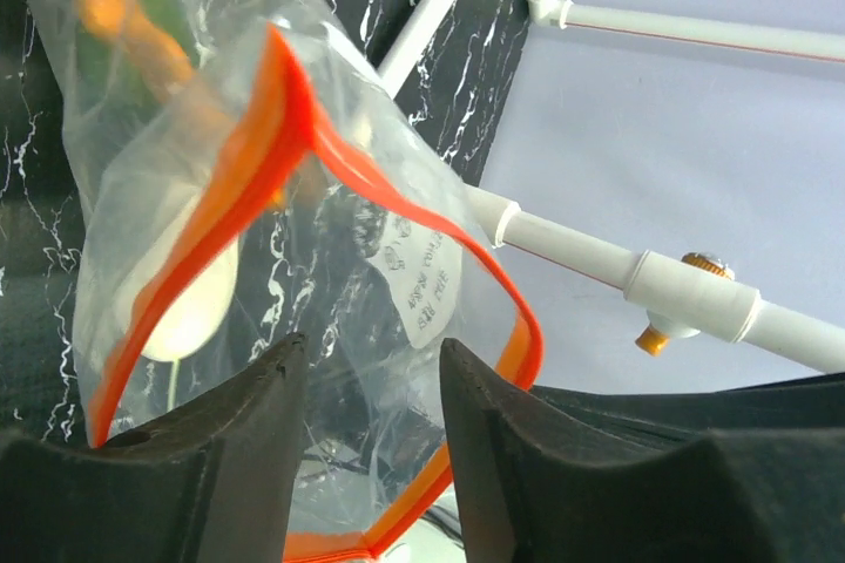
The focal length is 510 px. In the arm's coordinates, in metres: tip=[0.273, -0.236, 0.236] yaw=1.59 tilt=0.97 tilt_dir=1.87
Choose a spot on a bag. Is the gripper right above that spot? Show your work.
Bag: pixel (255, 246)
Where the gripper would land: (16, 166)
Offset right in the picture ≈ 0.139 m
Offset up in the picture ≈ -0.121 m
Picture right, in the arm's axes = (cos(yaw), sin(yaw)) = (cos(1.59), sin(1.59)) = (-0.019, 1.000)
Picture up, in the arm's axes = (-sin(yaw), cos(yaw)) = (-1.000, -0.019)
Move = offset right · picture right + offset up · picture up = 0.139 · (-0.019, 1.000) + (-0.121) · (-1.000, -0.019) = (0.118, 0.141) m
Target = tip + move = (0.273, -0.236) + (0.118, 0.141) = (0.391, -0.095) m
Distance to move = √(0.118² + 0.141²) = 0.184 m
Lined up (within 0.02 m)? 0.184 ≥ 0.02, so no
